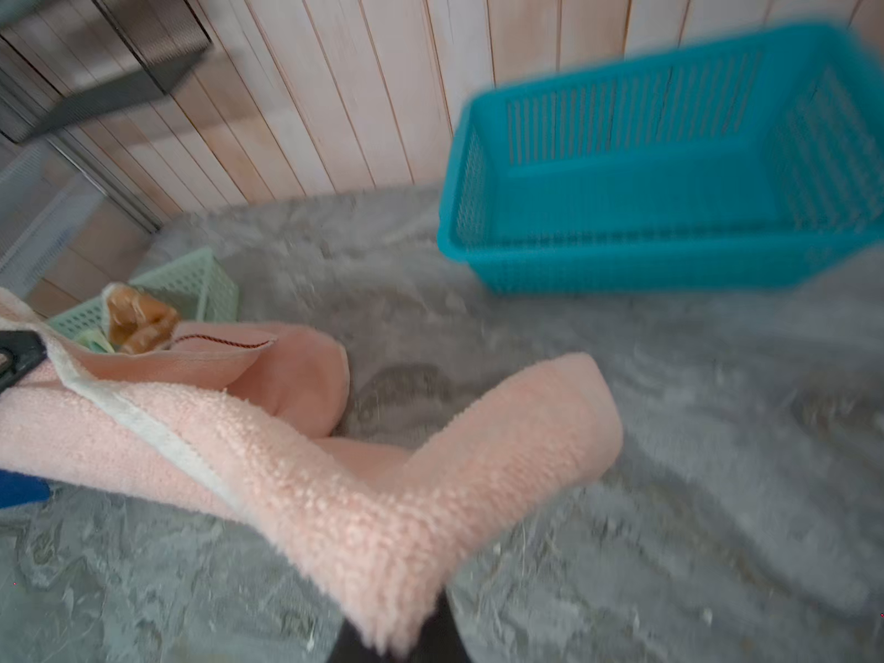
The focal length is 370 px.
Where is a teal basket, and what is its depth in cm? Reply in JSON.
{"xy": [720, 164], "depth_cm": 42.2}
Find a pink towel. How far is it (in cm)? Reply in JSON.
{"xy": [407, 523], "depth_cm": 8.2}
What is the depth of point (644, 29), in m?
0.389
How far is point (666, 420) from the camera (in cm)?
32.0
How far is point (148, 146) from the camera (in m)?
0.680
